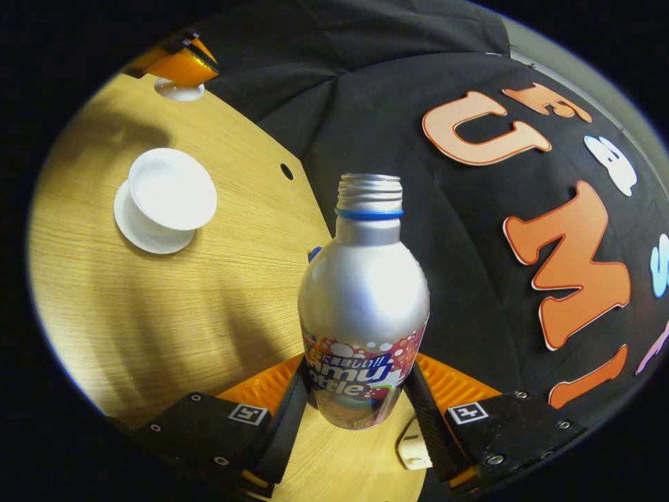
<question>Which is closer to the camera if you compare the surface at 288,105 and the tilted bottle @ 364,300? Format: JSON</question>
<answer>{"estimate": "tilted bottle @ 364,300"}</answer>
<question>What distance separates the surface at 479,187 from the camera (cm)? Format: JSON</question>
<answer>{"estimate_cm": 41.5}</answer>
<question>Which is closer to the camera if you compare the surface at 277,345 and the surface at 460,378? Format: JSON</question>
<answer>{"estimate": "surface at 460,378"}</answer>
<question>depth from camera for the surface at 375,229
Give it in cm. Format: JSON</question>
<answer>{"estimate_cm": 8.6}</answer>
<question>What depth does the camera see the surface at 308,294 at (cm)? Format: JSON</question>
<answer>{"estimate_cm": 9.3}</answer>
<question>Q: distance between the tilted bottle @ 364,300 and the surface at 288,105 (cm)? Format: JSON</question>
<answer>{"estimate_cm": 83.4}</answer>
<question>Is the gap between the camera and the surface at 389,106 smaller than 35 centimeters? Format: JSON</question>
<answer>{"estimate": false}</answer>
